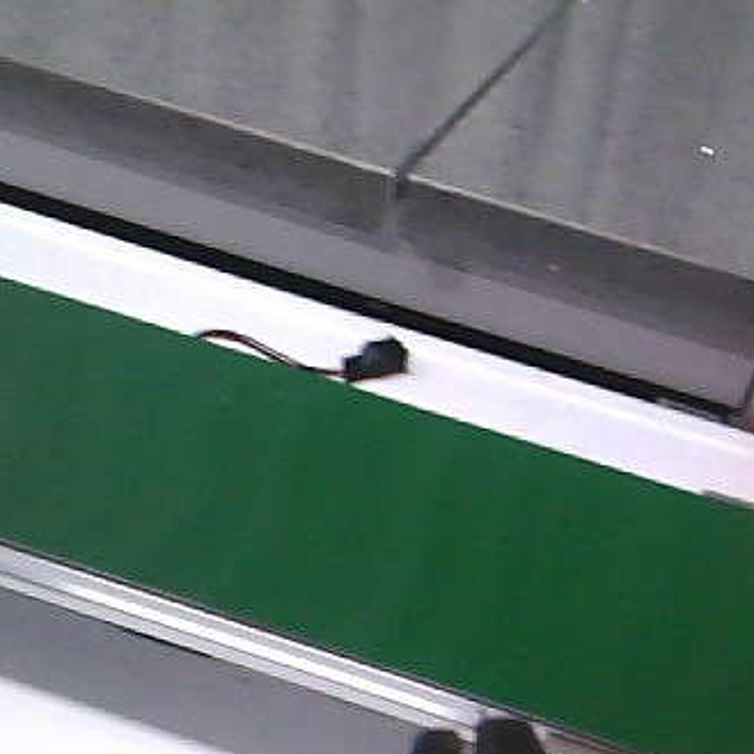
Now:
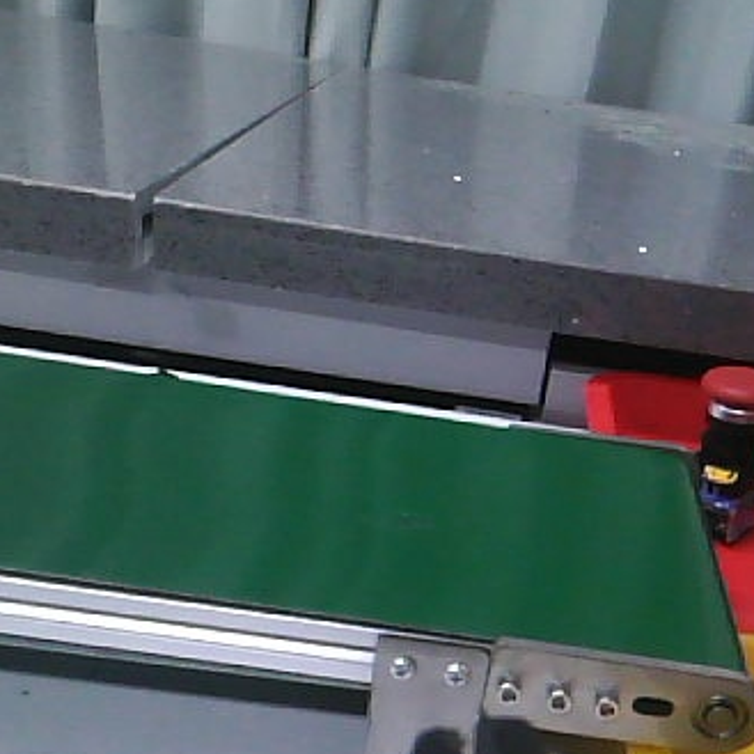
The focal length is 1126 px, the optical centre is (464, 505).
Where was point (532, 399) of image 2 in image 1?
[735, 402]
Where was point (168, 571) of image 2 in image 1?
[382, 639]
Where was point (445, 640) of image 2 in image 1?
[604, 748]
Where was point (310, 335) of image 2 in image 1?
[533, 313]
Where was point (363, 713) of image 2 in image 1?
hidden
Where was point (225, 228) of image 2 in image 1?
[469, 209]
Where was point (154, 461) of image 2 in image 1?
[381, 505]
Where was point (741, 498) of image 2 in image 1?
out of view
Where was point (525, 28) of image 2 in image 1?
out of view
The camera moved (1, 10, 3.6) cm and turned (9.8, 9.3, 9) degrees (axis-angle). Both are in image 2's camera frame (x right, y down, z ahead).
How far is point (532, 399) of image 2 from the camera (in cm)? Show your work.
In image 1: (735, 402)
Lens distortion: small
With the camera's turn undone = (735, 402) rotated by (-9.8, -9.3, -9) degrees = (543, 569)
Parallax in y = 569 − 399 = 170 px
Pixels from centre = 569 − 505 = 64 px
Depth = (focal length × move down − pixels from centre × move ahead) / parallax = (1126 × 10 − 64 × 3.6) / 170 = (11260 − 230.4) / 170 = 11029.6 / 170 = 64.9 cm
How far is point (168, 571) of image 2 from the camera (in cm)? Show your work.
In image 1: (382, 639)
Lens distortion: small
With the camera's turn undone = (382, 639) rotated by (-9.8, -9.3, -9) degrees = (227, 873)
Parallax in y = 873 − 571 = 302 px
Pixels from centre = 873 − 505 = 368 px
Depth = (focal length × move down − pixels from centre × move ahead) / parallax = (1126 × 10 − 368 × 3.6) / 302 = (11260 − 1324.8) / 302 = 9935.2 / 302 = 32.9 cm
